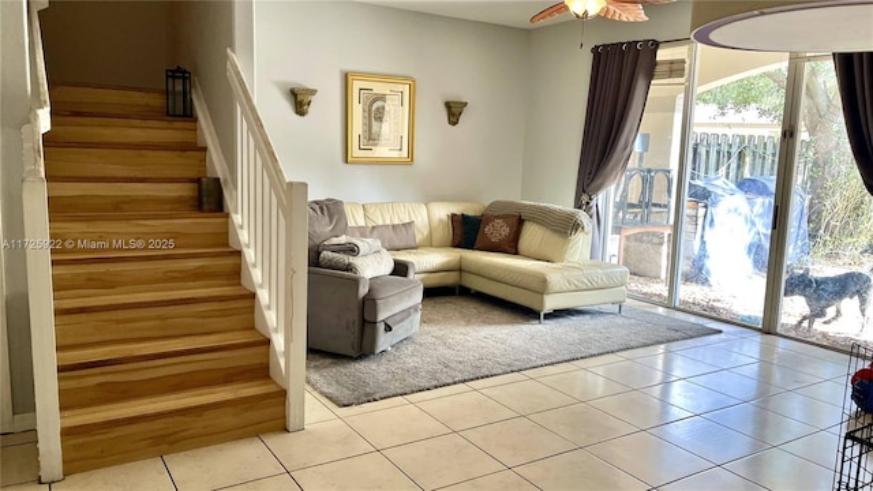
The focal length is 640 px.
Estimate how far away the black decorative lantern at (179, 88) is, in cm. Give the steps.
Edge pixels: (178, 66), (180, 117)
True span: about 35.3 cm
Span in pixels = sqrt((180 - 178)^2 + (117 - 66)^2) = 51 px
Distance = focal length * true span / span in pixels = 640 * 35.3 / 51 = 443.0 cm
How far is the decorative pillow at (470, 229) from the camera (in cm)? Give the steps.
Edge pixels: (471, 215), (471, 249)
True span: about 34.3 cm
Span in pixels = 249 - 215 = 34 px
Distance = focal length * true span / span in pixels = 640 * 34.3 / 34 = 645.6 cm
